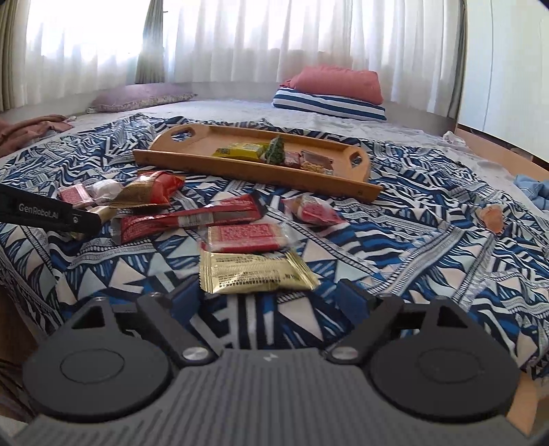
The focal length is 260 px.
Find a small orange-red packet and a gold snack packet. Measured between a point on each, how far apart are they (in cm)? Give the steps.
Small orange-red packet: at (492, 219), depth ≈ 28.9 cm
Gold snack packet: at (253, 273), depth ≈ 16.2 cm
Gap in the image plane ≈ 35.7 cm
Depth gap = 28.9 - 16.2 = 12.7 cm
Distance = sqrt(gap in the image plane^2 + depth gap^2) = sqrt(35.7^2 + 12.7^2) = 37.9 cm
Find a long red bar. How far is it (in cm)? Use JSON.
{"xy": [188, 219], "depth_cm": 22.5}
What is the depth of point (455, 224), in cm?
29.1
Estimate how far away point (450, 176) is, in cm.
52.9
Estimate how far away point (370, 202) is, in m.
0.328
